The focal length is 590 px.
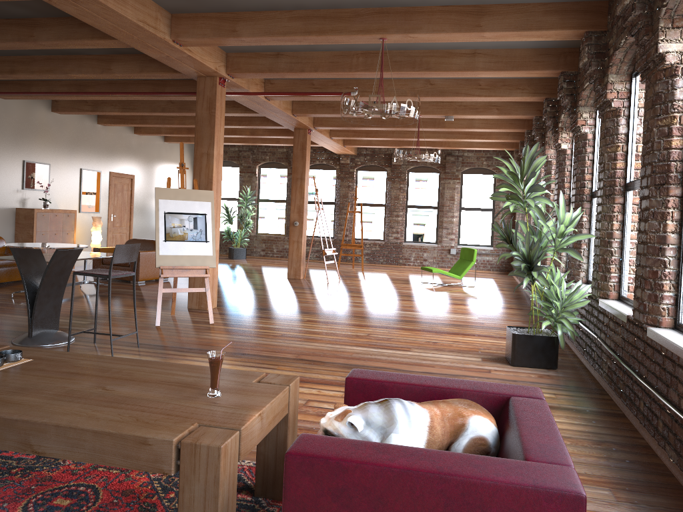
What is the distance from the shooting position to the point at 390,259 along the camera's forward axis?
1658 cm

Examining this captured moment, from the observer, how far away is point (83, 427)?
2.03 m

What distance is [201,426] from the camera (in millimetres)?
2088

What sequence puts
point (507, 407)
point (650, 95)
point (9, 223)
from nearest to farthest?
point (507, 407) < point (650, 95) < point (9, 223)

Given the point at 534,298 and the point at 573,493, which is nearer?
the point at 573,493

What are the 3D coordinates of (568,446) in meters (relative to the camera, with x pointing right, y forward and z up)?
(1.36, 3.55, -1.31)

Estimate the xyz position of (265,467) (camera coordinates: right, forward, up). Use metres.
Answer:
(-0.34, 2.68, -1.08)

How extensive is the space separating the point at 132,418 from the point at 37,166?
1065 centimetres

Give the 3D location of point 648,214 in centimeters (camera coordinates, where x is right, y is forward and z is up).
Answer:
(207, 397, 10)

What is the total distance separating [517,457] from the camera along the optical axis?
74.4 inches

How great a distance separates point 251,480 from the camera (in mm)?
2851

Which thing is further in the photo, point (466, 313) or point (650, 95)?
point (466, 313)

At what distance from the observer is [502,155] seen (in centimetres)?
1586

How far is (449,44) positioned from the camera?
6898 mm

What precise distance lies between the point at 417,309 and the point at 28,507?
6.75m

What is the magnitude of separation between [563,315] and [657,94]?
2.29 meters

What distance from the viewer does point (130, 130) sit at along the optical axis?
47.1 feet

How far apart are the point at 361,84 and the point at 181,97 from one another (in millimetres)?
2982

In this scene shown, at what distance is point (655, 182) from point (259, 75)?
5231mm

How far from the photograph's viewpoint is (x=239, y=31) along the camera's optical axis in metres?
6.12

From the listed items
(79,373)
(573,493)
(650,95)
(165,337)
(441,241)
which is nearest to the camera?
(573,493)

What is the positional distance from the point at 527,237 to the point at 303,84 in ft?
15.9

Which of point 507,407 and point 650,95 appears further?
point 650,95
